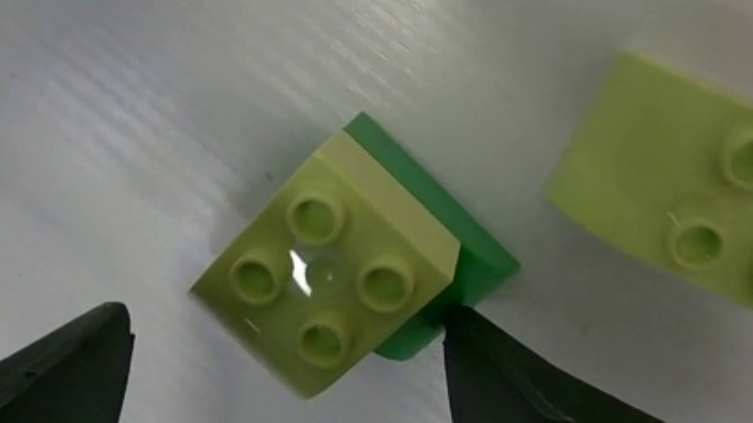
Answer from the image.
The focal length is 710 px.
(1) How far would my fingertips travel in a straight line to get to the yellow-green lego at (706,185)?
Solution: 8.3 centimeters
